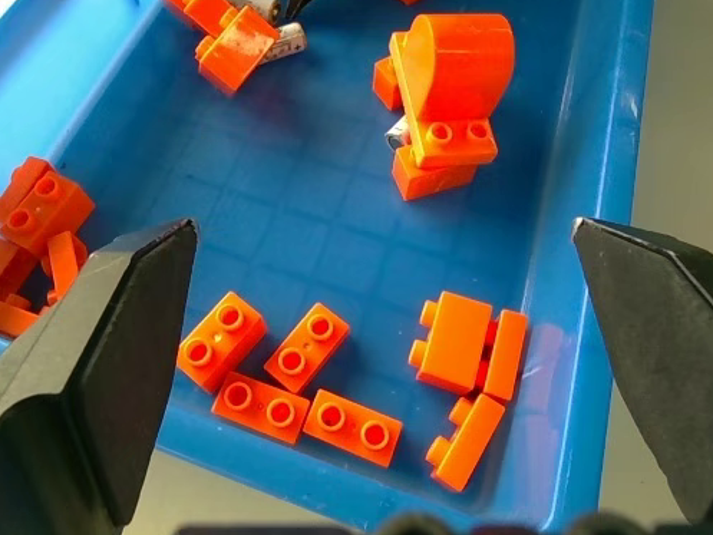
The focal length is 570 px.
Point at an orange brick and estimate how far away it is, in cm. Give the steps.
Location: (320, 333)
Opposite edges: (279, 382), (335, 315)
Size in the image = sqrt((335 - 279)^2 + (382 - 315)^2) = 87 px
True size ≈ 2.8 cm
Distance from the camera = focal length * true size / size in the image = 570 * 2.8 / 87 = 18.3 cm
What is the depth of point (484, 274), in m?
0.211
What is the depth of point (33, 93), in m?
0.215
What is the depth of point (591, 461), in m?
0.130
